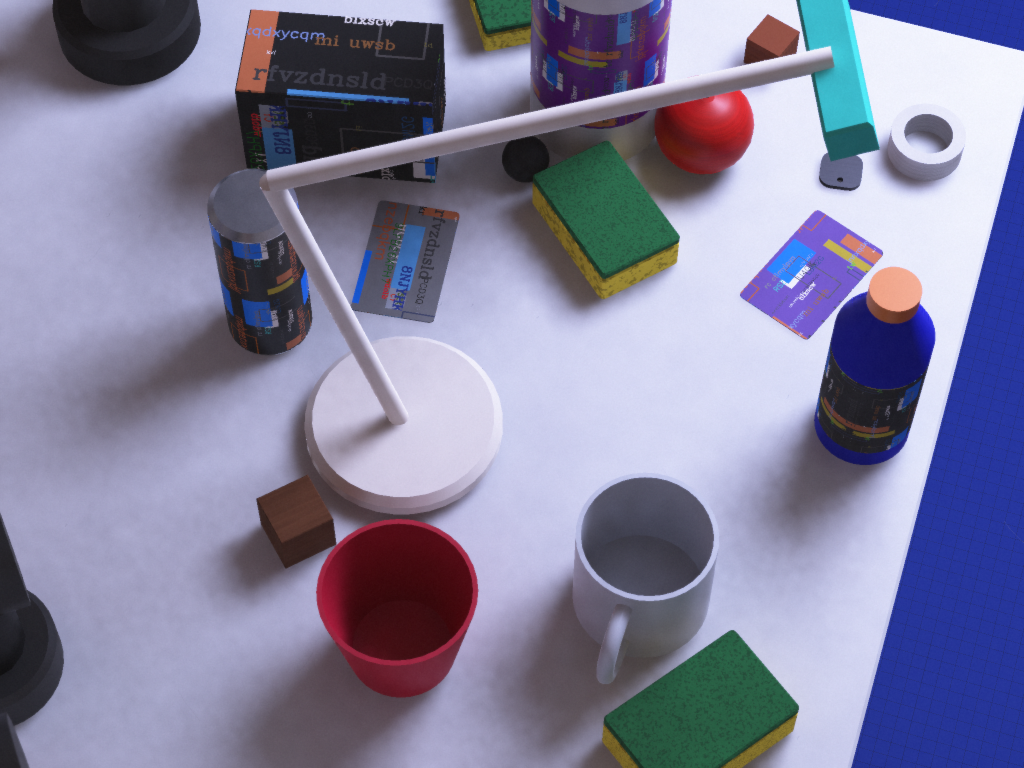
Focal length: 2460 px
Prompt: What's the depth to the mug at pixel (x=643, y=558)? Roughly is fine. Reply in plain English.
Response: The mug at pixel (x=643, y=558) has a depth from the camera of 1.5 metres.

Prompt: Looking at this photo, what's the depth of point (x=239, y=310)? Roughly is fine. Reply in plain English.
Response: From where the picture was taken, point (x=239, y=310) is about 1.5 metres away.

Prompt: Looking at this photo, would you say the cup at pixel (x=398, y=604) is nearer to the camera than point (x=865, y=8)? (yes/no)
Response: Yes

Prompt: What is the depth value of the bottle at pixel (x=875, y=370)? Roughly is fine. Reply in plain English.
Response: Along the camera's viewing axis, the bottle at pixel (x=875, y=370) is 1.4 metres out.

Prompt: the camera and point (x=798, y=273) more than 3 metres apart? (yes/no)
Response: No

